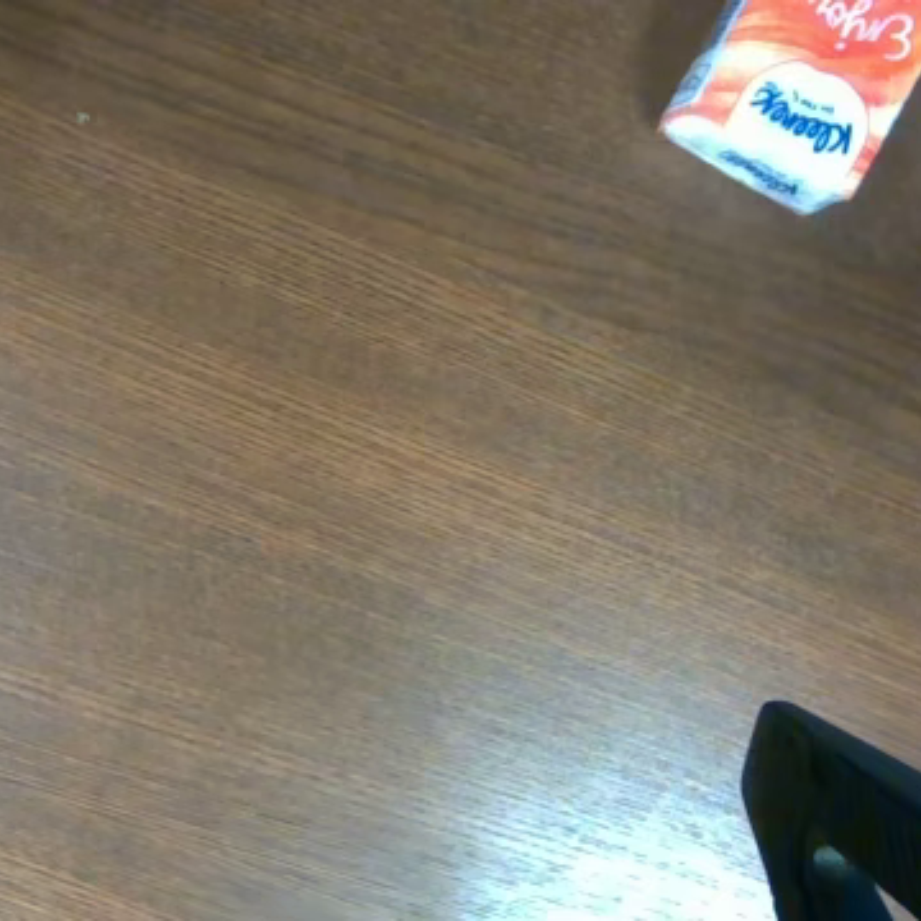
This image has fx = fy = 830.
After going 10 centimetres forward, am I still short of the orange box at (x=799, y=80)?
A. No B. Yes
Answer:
B. Yes
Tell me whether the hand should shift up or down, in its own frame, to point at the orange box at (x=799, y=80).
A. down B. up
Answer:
B. up
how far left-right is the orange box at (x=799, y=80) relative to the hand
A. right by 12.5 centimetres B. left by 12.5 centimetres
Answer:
A. right by 12.5 centimetres
